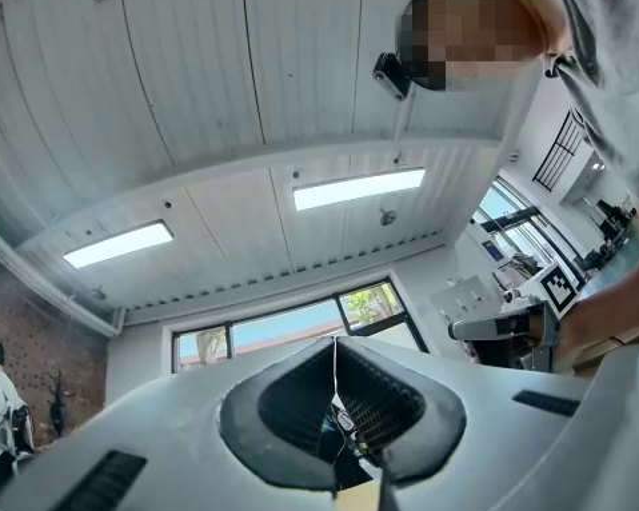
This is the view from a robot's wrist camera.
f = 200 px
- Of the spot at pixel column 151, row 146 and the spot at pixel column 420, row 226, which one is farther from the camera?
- The spot at pixel column 420, row 226
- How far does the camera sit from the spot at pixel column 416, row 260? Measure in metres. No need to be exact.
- 3.1 m
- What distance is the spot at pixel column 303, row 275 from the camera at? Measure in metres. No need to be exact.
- 2.9 m
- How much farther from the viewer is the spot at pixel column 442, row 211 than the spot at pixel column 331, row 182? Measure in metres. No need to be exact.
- 1.3 m
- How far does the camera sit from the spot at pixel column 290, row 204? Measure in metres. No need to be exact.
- 1.9 m
